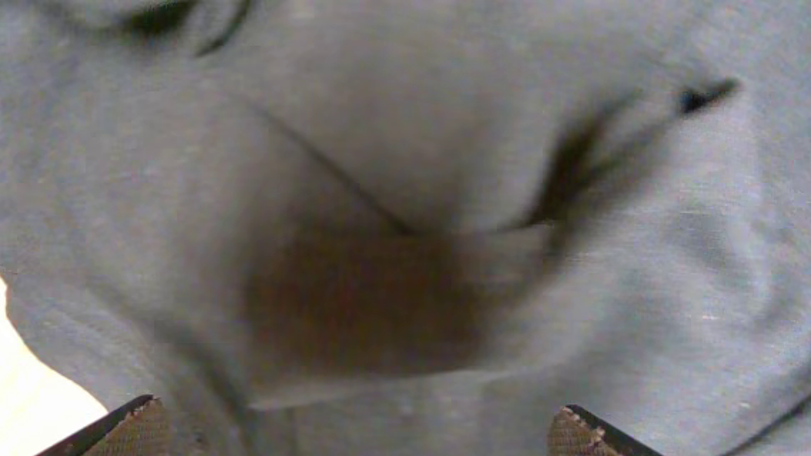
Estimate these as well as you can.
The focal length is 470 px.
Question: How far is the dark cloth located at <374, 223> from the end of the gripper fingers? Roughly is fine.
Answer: Approximately 0.07 m.

